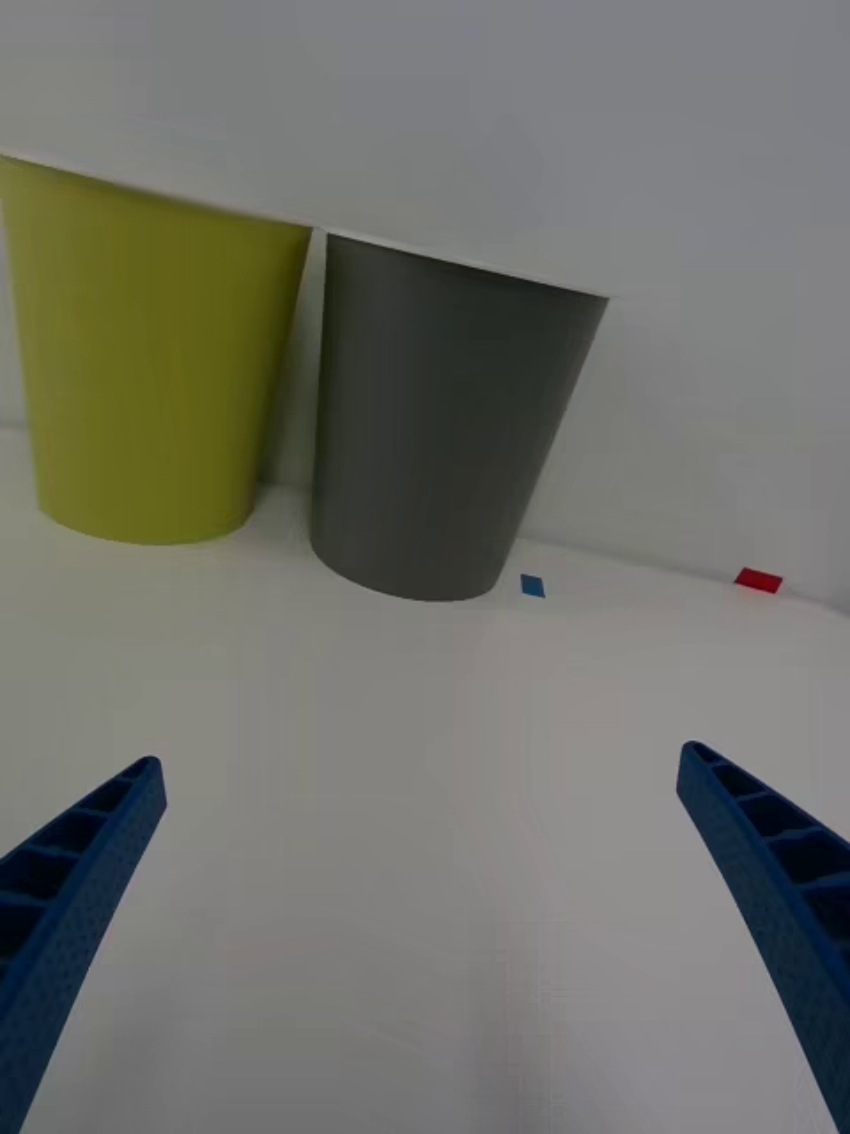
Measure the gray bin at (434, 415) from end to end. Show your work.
True size ~ 22.5 cm
Edges: (392, 592), (468, 268)
Apparent size = sqrt((468 - 392)**2 + (592 - 268)**2) = 333 px
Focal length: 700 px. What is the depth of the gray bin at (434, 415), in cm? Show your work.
Depth = focal length * true size / apparent size = 700 * 22.5 / 333 = 47.3 cm
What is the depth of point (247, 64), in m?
0.497
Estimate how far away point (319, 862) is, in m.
0.283
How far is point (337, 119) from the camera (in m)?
0.512
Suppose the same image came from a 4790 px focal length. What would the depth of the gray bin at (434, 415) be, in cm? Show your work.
Depth = focal length * true size / apparent size = 4790 * 22.5 / 333 = 323.6 cm
